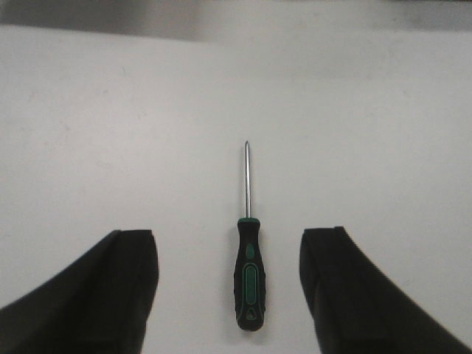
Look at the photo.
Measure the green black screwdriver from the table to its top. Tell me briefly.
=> I'd say 0.039 m.
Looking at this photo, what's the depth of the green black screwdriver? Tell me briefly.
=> Roughly 0.357 m from the viewpoint.
